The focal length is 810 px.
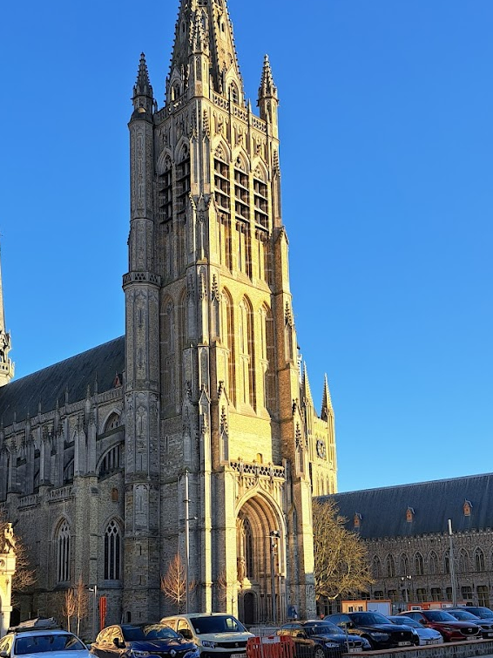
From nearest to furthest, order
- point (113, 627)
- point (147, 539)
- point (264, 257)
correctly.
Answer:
point (113, 627), point (147, 539), point (264, 257)

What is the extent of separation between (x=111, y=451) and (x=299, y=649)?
1411 inches

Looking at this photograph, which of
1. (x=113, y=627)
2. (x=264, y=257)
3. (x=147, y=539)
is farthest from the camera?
(x=264, y=257)

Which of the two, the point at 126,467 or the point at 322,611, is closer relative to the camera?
the point at 126,467

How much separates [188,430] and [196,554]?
785 centimetres

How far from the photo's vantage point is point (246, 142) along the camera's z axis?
64149mm

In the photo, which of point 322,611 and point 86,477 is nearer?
point 86,477

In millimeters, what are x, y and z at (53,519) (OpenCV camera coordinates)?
(-14004, 13821, 58133)

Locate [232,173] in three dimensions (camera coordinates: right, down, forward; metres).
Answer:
(-1.03, -11.24, 61.39)

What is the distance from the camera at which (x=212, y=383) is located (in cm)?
5252

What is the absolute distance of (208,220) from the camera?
57.0 metres

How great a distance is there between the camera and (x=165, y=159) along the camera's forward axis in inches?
2461

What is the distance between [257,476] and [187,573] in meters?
8.18

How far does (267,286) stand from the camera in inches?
2404

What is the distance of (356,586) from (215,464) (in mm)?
26223

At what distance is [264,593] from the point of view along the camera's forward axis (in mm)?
52489

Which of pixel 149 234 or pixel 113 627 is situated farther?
pixel 149 234

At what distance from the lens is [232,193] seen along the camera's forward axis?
6074 cm

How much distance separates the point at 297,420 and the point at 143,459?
11.2 m

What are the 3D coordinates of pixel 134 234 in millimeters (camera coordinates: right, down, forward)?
(-8140, -6748, 60630)

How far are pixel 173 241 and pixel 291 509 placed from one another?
20931 millimetres

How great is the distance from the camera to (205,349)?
53.0 m

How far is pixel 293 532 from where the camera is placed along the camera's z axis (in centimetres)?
5430
